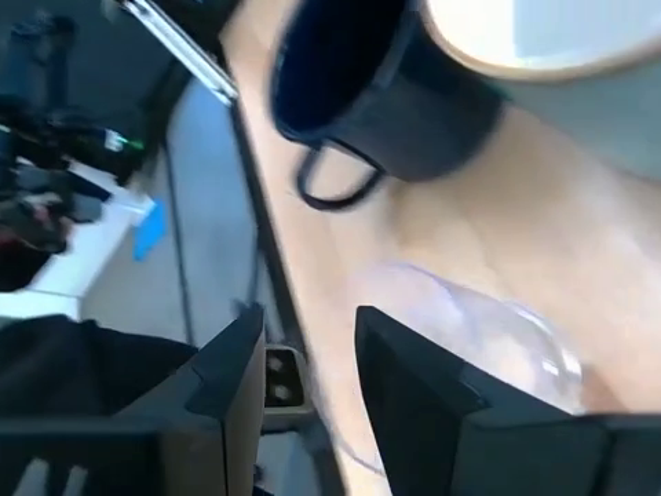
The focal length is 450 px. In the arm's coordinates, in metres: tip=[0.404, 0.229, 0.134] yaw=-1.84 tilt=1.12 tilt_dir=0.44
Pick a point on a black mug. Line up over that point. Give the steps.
Black mug: at (376, 98)
Spot straight below the gripper: (565, 370)
Gap right in the image ≈ -0.011 m
Gap up in the image ≈ 0.101 m
Image right, in the arm's axes = (cos(yaw), sin(yaw)) = (cos(-1.84), sin(-1.84)) = (-0.266, -0.964)
Image up, in the arm's axes = (-sin(yaw), cos(yaw)) = (0.964, -0.266)
Move = gap right · image right + gap up · image up = -0.011 · (-0.266, -0.964) + 0.101 · (0.964, -0.266) = (0.100, -0.016) m
Goal = tip + move = (0.404, 0.229) + (0.100, -0.016) = (0.504, 0.213) m
Distance to move = √(0.100² + (-0.016)²) = 0.101 m
Lined up already (within 0.02 m)? 0.101 ≥ 0.02, so no
